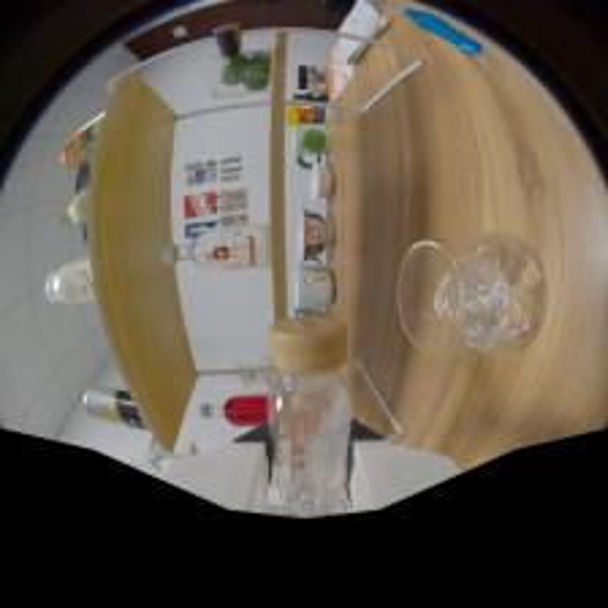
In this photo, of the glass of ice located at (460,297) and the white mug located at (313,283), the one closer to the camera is the glass of ice.
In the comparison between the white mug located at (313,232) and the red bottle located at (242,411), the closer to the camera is the red bottle.
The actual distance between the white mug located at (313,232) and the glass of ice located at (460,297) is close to 47.8cm.
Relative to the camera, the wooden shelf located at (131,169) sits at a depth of 17.9cm.
